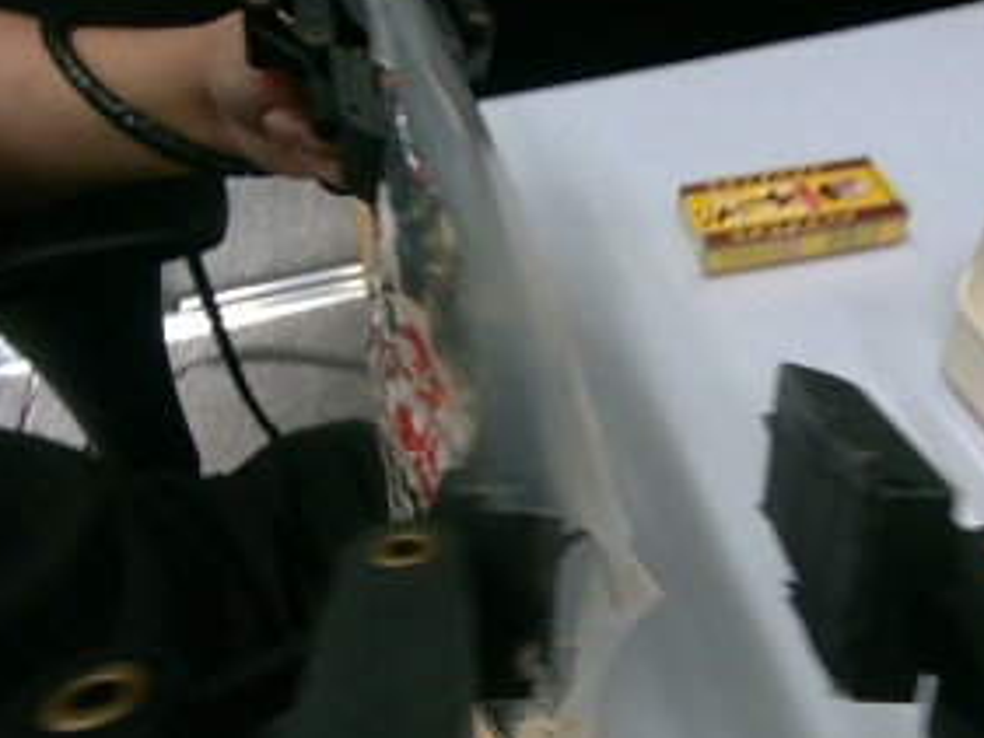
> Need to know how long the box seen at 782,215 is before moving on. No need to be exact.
Measured along its longest side, the box seen at 782,215 is about 120 millimeters.
